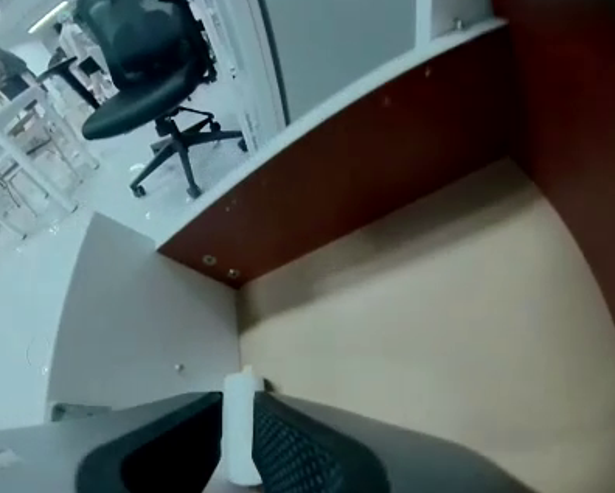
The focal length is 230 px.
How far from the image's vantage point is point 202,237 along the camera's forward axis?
6.77 inches

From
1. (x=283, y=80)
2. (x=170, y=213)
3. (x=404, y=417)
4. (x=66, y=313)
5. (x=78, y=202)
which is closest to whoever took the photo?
(x=66, y=313)

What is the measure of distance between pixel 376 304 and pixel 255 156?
13.6 centimetres

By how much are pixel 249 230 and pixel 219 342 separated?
104 millimetres

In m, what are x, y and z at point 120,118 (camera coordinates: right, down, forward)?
(-0.618, -0.484, 0.617)

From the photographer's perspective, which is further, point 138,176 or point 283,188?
point 138,176

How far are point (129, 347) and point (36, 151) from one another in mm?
1912

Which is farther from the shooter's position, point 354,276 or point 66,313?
point 354,276

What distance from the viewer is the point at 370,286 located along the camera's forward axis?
18.8 cm

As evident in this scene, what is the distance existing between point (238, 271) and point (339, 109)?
16.1cm

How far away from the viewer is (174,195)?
0.987 meters

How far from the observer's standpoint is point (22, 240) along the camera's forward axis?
39.36 inches

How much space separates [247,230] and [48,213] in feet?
7.086

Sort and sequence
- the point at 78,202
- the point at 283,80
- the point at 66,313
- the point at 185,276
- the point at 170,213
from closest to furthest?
1. the point at 66,313
2. the point at 185,276
3. the point at 283,80
4. the point at 170,213
5. the point at 78,202

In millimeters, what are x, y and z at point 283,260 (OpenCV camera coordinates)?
(-22, 13, 222)

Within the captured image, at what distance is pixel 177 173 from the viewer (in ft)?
3.541

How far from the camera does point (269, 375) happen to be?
0.602ft

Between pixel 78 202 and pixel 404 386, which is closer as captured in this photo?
pixel 404 386

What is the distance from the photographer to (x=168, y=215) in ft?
3.011

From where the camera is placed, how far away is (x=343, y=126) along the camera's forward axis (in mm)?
132

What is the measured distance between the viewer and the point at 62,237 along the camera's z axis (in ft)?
2.993

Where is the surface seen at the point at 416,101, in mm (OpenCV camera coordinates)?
(66, -82, 128)

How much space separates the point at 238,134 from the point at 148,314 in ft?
3.673
